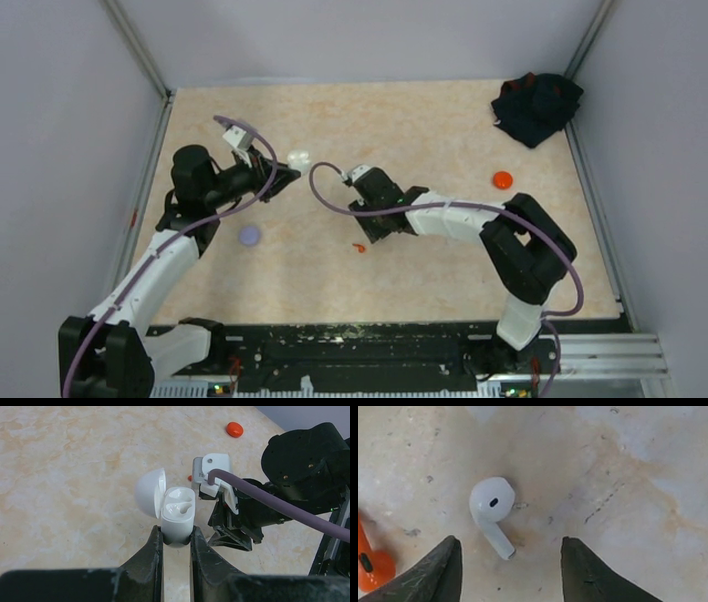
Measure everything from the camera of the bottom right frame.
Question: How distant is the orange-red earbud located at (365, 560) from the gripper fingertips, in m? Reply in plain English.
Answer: From the fingertips, the distance to the orange-red earbud located at (365, 560) comes to 0.054 metres.

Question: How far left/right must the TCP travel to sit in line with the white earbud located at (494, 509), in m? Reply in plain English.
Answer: Measured sideways from the fingers, the position of the white earbud located at (494, 509) is 0.008 metres to the left.

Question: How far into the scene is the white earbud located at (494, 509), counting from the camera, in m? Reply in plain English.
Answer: The estimated depth of the white earbud located at (494, 509) from the camera is 0.160 metres.

